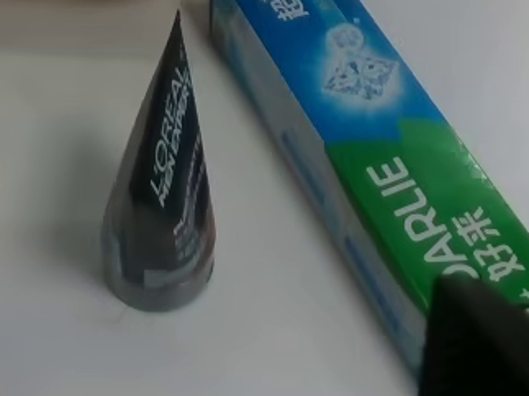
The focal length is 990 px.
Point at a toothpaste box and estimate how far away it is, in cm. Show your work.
Position in the image: (413, 210)
Edges: (327, 226), (457, 135)
Size in pixels = √((457 - 327)² + (226 - 135)²) = 159 px
Physical size ≈ 6.8 cm
Distance from the camera = focal length × physical size / size in pixels = 990 × 6.8 / 159 = 42.3 cm
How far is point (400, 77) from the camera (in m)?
0.444
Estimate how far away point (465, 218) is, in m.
0.404
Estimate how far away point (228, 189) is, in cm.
46.1
